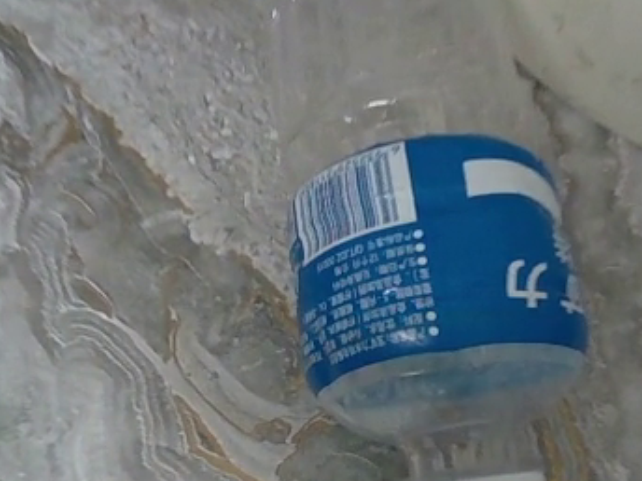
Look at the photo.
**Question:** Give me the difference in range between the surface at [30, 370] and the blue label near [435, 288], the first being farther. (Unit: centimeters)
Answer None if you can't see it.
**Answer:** 7.0 cm.

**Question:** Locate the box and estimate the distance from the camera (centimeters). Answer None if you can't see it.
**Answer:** None

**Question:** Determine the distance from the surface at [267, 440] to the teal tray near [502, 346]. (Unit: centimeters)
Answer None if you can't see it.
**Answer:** None

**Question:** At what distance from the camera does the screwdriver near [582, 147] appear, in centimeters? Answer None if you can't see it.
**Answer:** None

